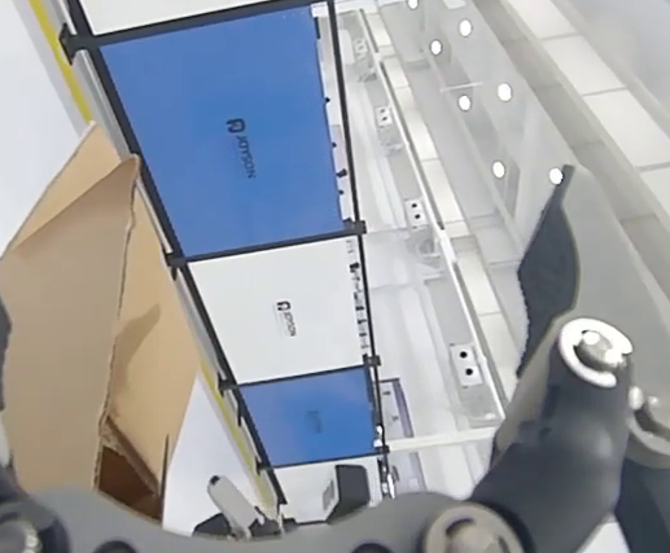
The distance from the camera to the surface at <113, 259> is 23.0 centimeters.
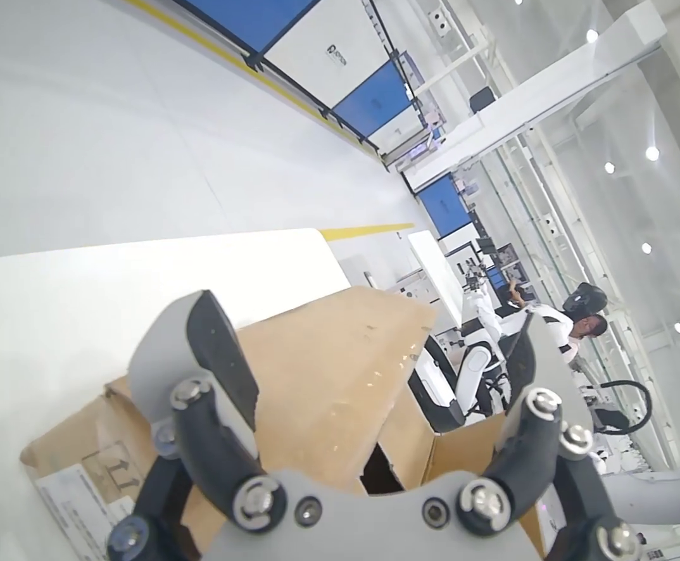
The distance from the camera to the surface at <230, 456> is 6.7 centimeters.
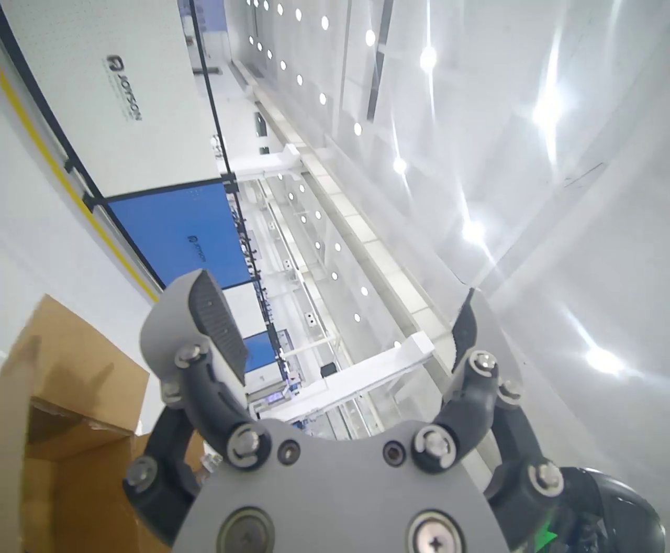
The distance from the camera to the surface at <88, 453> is 42.2 centimeters.
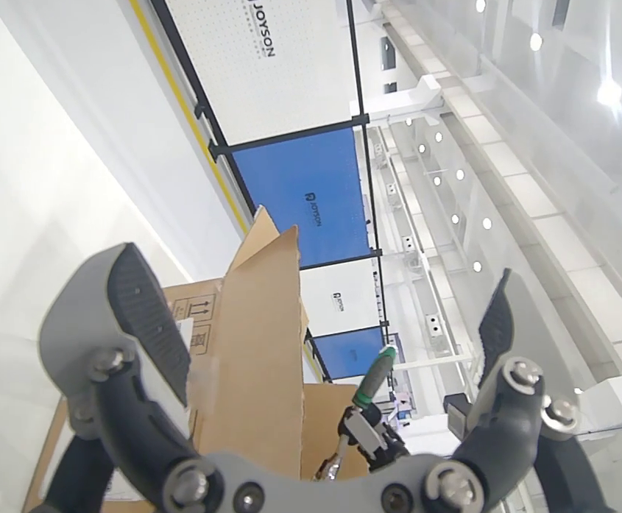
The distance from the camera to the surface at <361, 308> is 409.2 centimeters.
